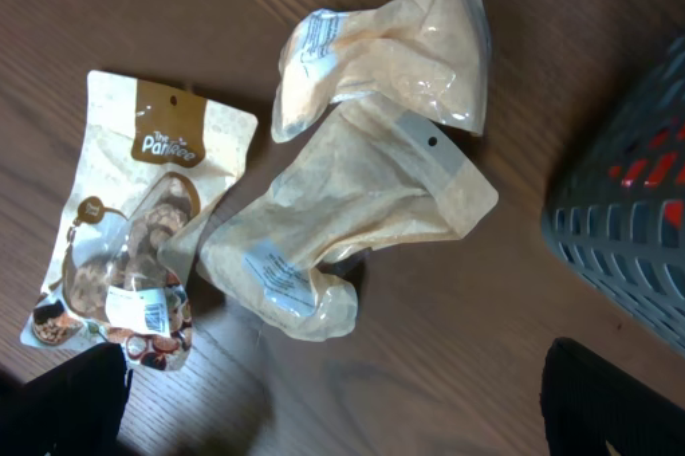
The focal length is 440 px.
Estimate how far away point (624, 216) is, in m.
0.252
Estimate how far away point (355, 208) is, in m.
0.330
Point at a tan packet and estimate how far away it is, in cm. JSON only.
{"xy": [381, 187], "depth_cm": 33.6}
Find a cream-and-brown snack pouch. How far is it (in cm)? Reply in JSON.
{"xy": [166, 138], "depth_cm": 35.8}
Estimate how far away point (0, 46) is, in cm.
36.6
